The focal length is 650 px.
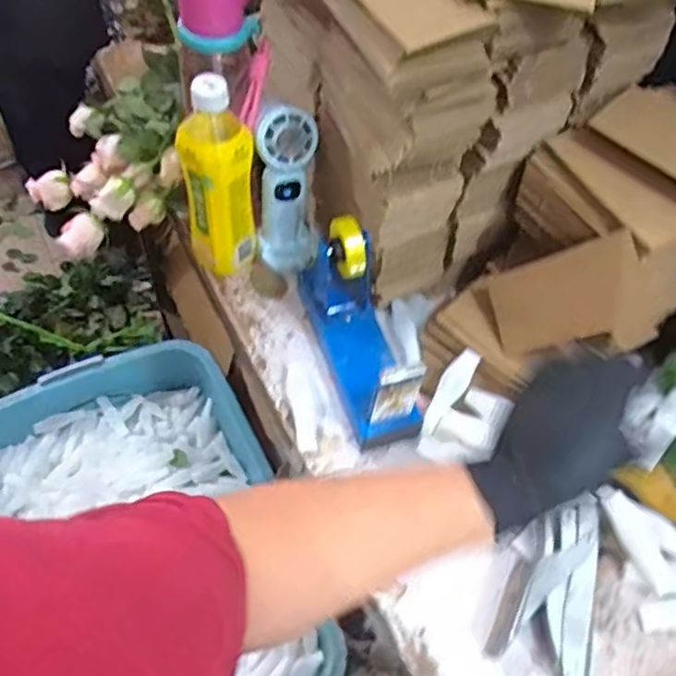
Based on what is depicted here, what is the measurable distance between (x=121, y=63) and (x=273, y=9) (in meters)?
0.41

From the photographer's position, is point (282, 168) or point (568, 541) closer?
point (568, 541)

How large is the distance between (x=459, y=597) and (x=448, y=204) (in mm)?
350

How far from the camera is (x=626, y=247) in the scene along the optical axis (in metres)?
0.53

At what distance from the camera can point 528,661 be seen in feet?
1.72

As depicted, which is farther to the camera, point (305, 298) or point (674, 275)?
point (305, 298)

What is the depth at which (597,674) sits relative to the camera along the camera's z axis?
52.6cm

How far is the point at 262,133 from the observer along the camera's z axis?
623 millimetres

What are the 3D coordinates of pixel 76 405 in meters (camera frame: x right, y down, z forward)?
(-0.509, 0.132, 1.255)

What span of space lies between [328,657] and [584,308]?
0.68m

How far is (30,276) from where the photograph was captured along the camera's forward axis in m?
2.09

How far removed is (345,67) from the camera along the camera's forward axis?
1.837 ft

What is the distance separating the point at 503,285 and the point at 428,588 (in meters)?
0.29

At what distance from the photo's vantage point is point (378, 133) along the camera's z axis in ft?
1.76

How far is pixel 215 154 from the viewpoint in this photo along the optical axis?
23.47 inches

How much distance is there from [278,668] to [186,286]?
80.6 centimetres

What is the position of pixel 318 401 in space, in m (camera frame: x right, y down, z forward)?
(-0.020, 0.063, 0.647)

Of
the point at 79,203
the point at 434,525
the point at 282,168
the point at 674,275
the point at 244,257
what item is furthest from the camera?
the point at 79,203

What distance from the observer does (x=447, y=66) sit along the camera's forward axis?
0.47 m

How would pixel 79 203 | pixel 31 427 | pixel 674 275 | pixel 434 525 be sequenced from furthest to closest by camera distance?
pixel 31 427 > pixel 79 203 > pixel 674 275 > pixel 434 525

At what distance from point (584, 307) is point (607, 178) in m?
0.11

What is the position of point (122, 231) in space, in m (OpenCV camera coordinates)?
(-0.653, -0.323, 1.956)

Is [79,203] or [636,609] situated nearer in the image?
[636,609]
